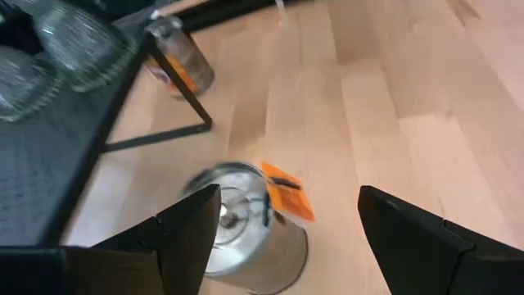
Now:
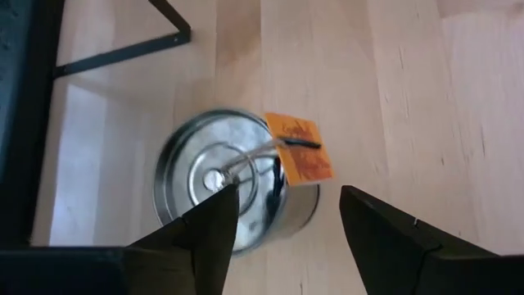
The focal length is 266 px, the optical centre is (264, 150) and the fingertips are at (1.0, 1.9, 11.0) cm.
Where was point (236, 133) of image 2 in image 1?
[239, 182]
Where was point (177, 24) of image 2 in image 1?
[203, 117]
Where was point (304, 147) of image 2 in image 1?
[288, 188]
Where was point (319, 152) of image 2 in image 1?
[300, 194]
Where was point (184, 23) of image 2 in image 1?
[208, 117]
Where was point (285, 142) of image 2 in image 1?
[274, 182]
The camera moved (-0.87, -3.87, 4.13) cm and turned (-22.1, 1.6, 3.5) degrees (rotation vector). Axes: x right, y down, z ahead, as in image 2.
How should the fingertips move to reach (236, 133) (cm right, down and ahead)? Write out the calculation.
Match in image 1: (239, 182)
Lens distortion: small
With the camera's turn undone = (239, 182) rotated by (22.1, -1.6, -3.5) degrees = (229, 79)
Disparity in y = 79 − 133 = -54 px
Pixels from centre = 79 − 150 = -71 px
Depth = (focal length × move down − pixels from centre × move ahead) / disparity = (266 × (-3.87) − (-71) × 4.13) / (-54) = (-1029.42 − (-293.23)) / (-54) = -736.19 / (-54) = 13.6 cm
Right of the camera = (x − centre x) × depth / focal length = (236 − 264) × 13.6 / 266 = -1.4 cm
Down from the camera = (y − centre y) × depth / focal length = (133 − 150) × 13.6 / 266 = -0.9 cm
From the fingertips = (right, down, depth) − fingertips = (-1.4, -0.9, 13.6) − (1.0, 1.9, 11.0) = (-2.4, -2.8, 2.6) cm
Would closing now pinch that exact spot? no
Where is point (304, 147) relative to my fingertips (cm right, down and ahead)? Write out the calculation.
Match in image 1: (288, 188)
Lens distortion: small
With the camera's turn undone = (288, 188) rotated by (22.1, -1.6, -3.5) degrees = (280, 83)
Disparity in y = 83 − 147 = -64 px
Pixels from centre = 83 − 150 = -67 px
Depth = (focal length × move down − pixels from centre × move ahead) / disparity = (266 × (-3.87) − (-67) × 4.13) / (-64) = (-1029.42 − (-276.71)) / (-64) = -752.71 / (-64) = 11.8 cm
Right of the camera = (x − centre x) × depth / focal length = (304 − 264) × 11.8 / 266 = 1.8 cm
Down from the camera = (y − centre y) × depth / focal length = (147 − 150) × 11.8 / 266 = -0.1 cm
From the fingertips = (right, down, depth) − fingertips = (1.8, -0.1, 11.8) − (1.0, 1.9, 11.0) = (0.8, -2.0, 0.8) cm
Would closing now pinch that exact spot? maybe
